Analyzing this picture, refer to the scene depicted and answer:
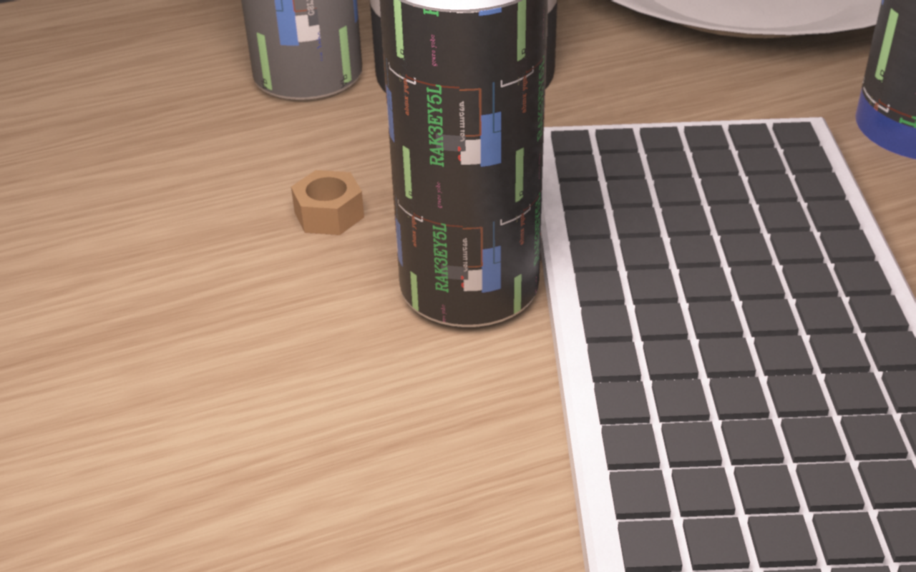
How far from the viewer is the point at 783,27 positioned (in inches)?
23.32

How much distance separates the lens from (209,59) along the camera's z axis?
58.9 cm

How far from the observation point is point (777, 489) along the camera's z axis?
1.147 ft

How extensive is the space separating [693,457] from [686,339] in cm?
5.7

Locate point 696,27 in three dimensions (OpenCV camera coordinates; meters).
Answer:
(0.119, -0.129, 0.587)

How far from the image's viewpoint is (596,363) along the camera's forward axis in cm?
39.2

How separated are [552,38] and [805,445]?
0.845ft

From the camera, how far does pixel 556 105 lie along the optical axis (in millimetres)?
549

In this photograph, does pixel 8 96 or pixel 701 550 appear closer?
pixel 701 550

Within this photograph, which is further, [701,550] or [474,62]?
[474,62]

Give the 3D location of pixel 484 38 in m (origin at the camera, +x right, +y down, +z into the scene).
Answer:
(0.008, -0.074, 0.353)

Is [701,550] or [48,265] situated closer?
[701,550]

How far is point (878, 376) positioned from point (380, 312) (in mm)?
177

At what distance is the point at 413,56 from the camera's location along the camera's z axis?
361 mm

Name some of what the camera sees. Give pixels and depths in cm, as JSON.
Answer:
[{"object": "nut", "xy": [328, 202], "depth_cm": 47.1}]

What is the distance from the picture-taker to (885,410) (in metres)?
0.375

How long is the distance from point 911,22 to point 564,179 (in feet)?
0.509

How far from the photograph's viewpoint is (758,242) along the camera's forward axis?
0.440 m
